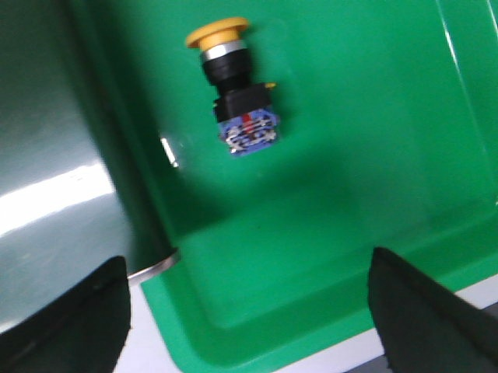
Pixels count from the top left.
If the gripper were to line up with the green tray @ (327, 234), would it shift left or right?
The green tray @ (327, 234)? right.
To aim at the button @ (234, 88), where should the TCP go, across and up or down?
Adjust 0.4 inches to the left and 1.6 inches up.
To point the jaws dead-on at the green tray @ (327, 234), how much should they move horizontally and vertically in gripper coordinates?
The alignment correction needed for the green tray @ (327, 234) in gripper coordinates is 2.0 inches to the right and 2.3 inches down.
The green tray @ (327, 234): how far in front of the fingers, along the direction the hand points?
About 5.3 inches along the axis.
